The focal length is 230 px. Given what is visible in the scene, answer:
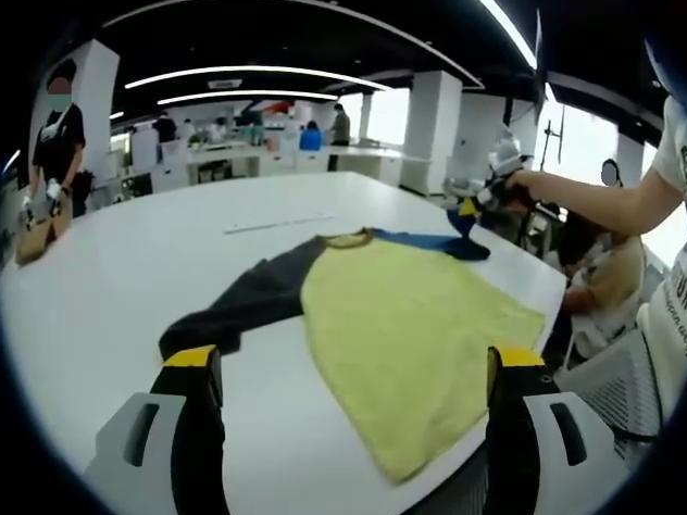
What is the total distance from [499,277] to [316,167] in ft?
7.87

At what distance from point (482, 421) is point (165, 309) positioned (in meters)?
0.43

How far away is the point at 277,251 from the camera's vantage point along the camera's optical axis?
43.7 centimetres

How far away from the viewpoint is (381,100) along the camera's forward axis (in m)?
5.07

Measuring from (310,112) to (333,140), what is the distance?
7.686 feet

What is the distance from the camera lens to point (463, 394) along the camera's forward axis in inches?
7.71

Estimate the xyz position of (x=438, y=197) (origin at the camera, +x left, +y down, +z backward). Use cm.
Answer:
(-185.2, -117.7, -413.4)

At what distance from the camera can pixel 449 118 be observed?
366.8 cm

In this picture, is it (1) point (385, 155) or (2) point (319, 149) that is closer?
(2) point (319, 149)

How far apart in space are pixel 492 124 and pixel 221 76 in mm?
6481

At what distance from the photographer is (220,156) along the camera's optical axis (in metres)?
2.01

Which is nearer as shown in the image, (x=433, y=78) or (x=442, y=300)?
(x=442, y=300)

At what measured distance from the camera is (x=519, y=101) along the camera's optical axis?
9.384 feet

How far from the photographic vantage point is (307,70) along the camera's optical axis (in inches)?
153.99

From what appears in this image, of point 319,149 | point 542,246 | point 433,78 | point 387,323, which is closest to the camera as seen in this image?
point 387,323

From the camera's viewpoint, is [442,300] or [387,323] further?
[442,300]

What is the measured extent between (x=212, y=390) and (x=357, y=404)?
16.5cm

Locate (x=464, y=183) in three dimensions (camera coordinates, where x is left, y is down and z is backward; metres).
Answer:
(-1.800, -1.107, -2.975)

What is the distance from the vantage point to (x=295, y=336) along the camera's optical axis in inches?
10.47

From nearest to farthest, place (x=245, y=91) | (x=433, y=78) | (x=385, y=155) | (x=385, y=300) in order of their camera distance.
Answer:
(x=385, y=300) → (x=385, y=155) → (x=433, y=78) → (x=245, y=91)

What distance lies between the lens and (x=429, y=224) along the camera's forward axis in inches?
25.43

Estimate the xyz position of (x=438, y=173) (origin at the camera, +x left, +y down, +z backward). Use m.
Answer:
(-1.867, -1.660, -4.065)

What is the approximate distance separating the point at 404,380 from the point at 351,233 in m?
0.36
